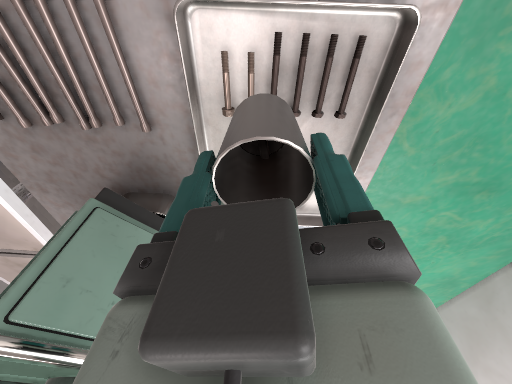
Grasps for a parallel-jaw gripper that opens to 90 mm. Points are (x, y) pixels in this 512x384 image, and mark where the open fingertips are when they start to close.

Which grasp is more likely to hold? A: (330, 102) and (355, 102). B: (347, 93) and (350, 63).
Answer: A

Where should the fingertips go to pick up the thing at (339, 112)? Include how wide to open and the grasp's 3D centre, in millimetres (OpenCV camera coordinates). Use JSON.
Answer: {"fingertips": [[335, 78], [362, 80]], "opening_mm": 30, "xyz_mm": [105, -127, 236]}

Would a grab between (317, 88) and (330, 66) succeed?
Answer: No

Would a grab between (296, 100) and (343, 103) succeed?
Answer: No

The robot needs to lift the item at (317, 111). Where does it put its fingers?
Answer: [[310, 77], [336, 79]]

